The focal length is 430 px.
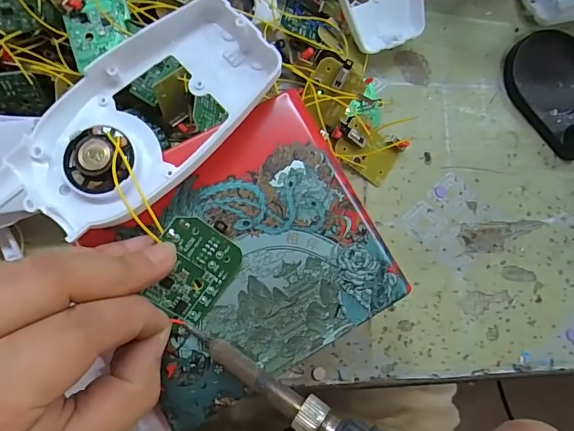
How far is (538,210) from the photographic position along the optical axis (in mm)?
307

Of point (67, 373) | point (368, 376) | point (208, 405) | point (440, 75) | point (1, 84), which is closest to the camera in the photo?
point (67, 373)

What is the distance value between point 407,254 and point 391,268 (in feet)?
0.35

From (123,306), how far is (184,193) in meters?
0.06

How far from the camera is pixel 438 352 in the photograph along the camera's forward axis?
28.2cm

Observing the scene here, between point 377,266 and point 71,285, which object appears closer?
point 71,285

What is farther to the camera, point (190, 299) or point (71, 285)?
point (190, 299)

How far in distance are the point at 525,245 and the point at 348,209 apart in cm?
18.1

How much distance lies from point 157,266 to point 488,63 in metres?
0.29

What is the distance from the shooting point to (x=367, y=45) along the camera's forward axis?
0.28 m

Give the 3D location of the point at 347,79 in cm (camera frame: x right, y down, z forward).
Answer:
(3.8, -8.5, 27.1)

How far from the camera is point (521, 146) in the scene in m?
0.31

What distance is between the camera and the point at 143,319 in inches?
5.80

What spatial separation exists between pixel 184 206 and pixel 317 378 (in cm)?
15.0

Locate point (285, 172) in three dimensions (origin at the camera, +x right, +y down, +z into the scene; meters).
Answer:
(-0.001, -0.019, 0.191)

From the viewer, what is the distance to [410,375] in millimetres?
279

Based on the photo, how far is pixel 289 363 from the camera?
0.18 m

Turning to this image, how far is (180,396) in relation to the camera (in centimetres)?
17.4

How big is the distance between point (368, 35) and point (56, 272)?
24.3 cm

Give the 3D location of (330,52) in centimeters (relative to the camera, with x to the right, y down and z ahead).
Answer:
(2.8, -10.3, 27.4)

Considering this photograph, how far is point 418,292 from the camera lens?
0.29 m

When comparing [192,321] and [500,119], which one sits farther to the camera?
[500,119]

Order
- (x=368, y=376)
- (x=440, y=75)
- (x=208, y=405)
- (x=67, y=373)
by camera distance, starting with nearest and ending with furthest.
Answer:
(x=67, y=373), (x=208, y=405), (x=368, y=376), (x=440, y=75)
